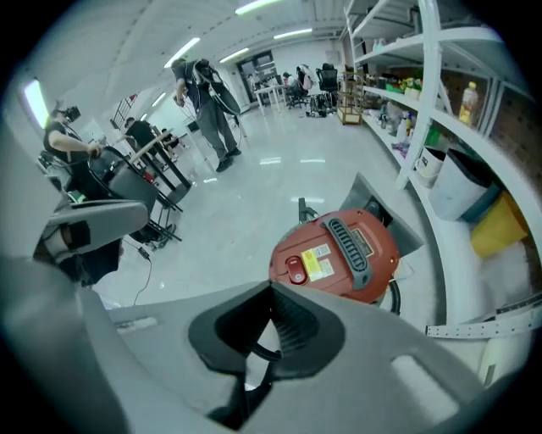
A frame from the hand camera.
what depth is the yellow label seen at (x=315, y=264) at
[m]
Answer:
approx. 0.223m
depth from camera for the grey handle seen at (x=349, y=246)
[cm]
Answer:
approx. 18.7cm
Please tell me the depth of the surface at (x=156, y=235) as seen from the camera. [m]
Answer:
approx. 1.006m
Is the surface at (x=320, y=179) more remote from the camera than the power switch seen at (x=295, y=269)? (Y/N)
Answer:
Y
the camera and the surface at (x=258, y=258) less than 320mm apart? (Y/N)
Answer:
N
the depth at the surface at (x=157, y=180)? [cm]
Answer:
approx. 251.7cm
